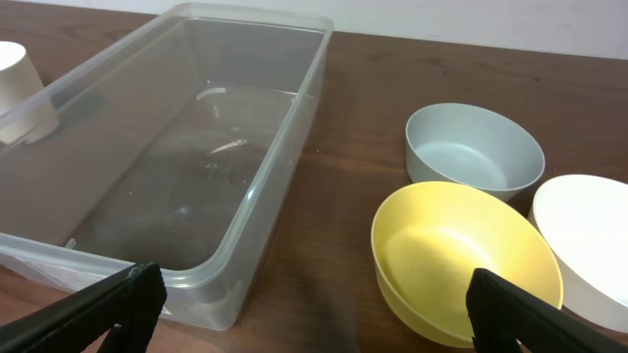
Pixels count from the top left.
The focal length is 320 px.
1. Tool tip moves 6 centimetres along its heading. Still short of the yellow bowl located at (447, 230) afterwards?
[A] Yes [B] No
[A] Yes
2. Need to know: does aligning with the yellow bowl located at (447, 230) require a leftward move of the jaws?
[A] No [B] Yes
[A] No
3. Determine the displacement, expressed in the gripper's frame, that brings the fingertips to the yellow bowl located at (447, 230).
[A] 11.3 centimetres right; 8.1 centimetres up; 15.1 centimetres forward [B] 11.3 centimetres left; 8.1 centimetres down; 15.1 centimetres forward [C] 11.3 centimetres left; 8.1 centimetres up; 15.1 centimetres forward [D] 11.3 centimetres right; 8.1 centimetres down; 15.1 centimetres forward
[D] 11.3 centimetres right; 8.1 centimetres down; 15.1 centimetres forward
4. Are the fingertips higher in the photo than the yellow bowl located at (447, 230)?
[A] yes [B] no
[B] no
